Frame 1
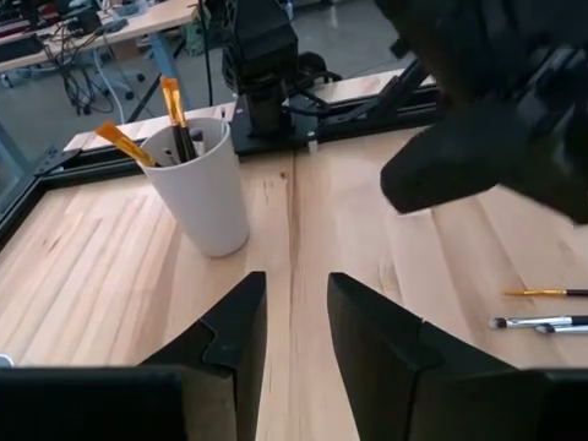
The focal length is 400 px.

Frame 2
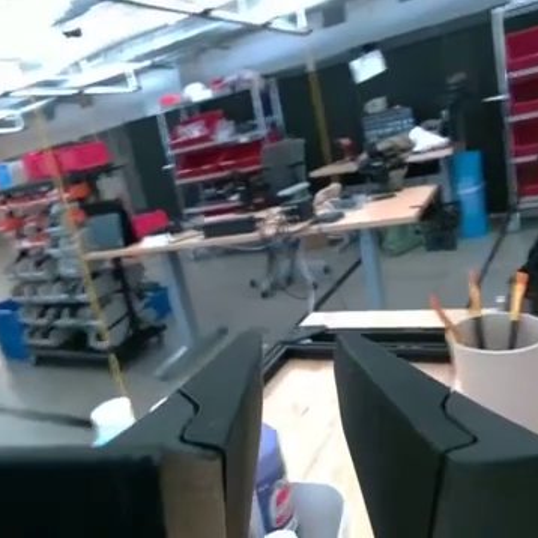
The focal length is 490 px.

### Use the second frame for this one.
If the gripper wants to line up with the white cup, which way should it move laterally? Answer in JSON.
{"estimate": "right"}

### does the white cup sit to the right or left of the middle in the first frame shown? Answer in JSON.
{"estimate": "left"}

